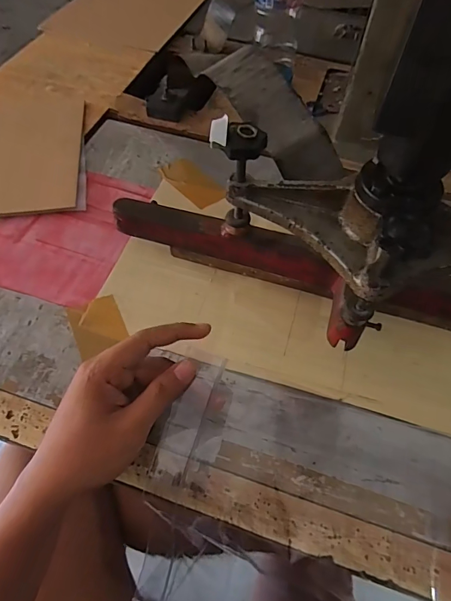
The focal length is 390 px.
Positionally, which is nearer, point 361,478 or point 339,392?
point 361,478

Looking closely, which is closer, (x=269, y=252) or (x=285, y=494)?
(x=285, y=494)

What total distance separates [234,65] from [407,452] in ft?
1.312

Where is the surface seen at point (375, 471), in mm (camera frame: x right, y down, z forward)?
(122, 140, 323)

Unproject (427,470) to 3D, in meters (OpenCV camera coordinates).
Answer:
(0.166, 0.140, 0.325)

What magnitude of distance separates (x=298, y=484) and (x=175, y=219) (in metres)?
0.260

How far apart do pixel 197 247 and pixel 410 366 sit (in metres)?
0.235

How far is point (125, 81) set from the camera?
0.632 meters

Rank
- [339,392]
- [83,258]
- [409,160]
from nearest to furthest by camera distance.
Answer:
[409,160] < [339,392] < [83,258]

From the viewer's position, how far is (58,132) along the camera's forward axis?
55.0cm

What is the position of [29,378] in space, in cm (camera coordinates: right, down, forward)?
(-17.6, 7.0, 35.4)

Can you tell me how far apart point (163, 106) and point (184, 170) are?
129 millimetres

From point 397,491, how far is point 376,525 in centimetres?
3.2

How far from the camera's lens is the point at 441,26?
186mm

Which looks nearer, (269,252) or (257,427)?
(257,427)

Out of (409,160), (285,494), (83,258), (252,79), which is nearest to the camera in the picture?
(409,160)

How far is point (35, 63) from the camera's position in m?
0.655

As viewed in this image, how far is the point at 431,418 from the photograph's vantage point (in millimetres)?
349

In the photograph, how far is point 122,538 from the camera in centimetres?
46.0

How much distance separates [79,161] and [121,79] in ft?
0.691

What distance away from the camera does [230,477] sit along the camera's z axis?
0.319 meters

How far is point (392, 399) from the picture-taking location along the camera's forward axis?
35.6 cm

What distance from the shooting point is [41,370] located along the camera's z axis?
359mm
